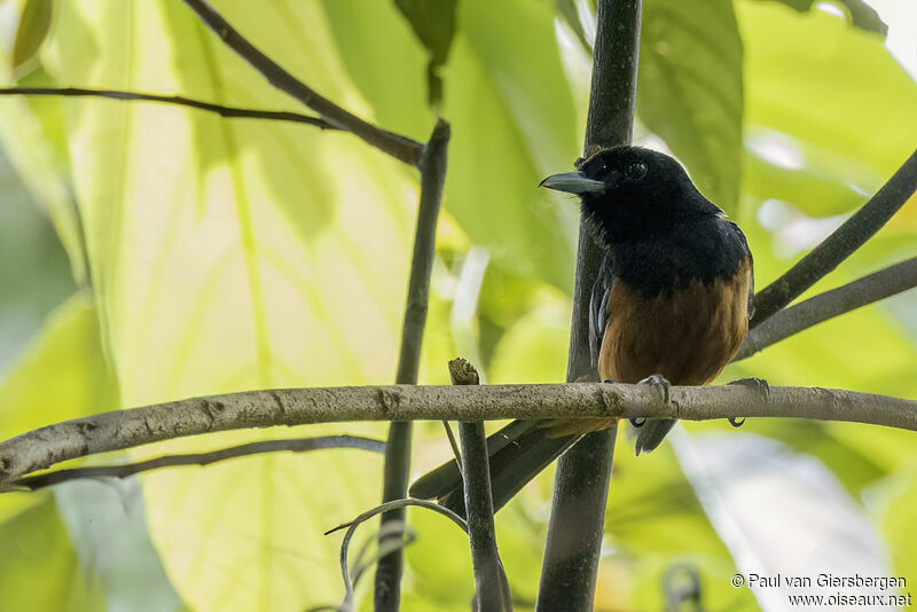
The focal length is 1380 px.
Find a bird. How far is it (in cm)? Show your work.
Pixel: (633, 304)
Edges: (499, 507), (702, 194)
Size in pixels = √((702 − 499)² + (507 − 194)²) = 373 px
Real size ≈ 12.3 cm
Depth = focal length × real size ÷ size in pixels = 1380 × 12.3 ÷ 373 = 45.5 cm
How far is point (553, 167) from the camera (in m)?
0.438
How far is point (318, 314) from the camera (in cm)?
40.5
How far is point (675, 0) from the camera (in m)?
0.392
